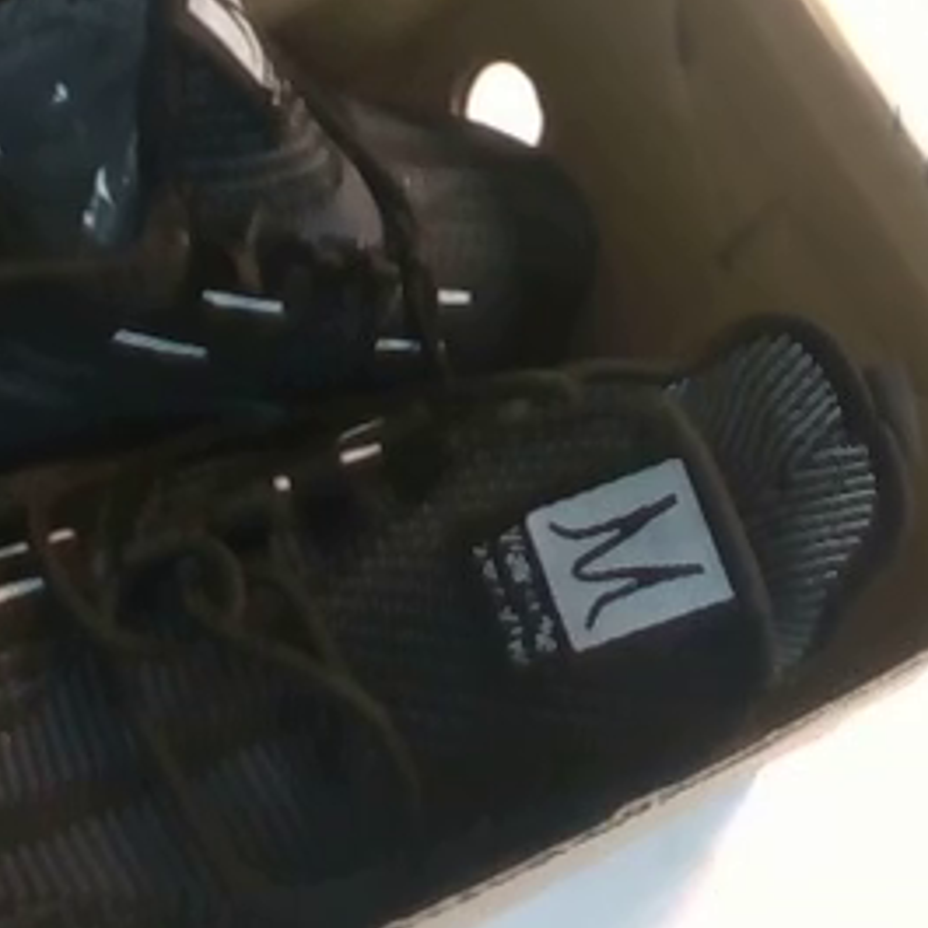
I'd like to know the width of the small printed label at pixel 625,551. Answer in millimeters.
27 millimetres.
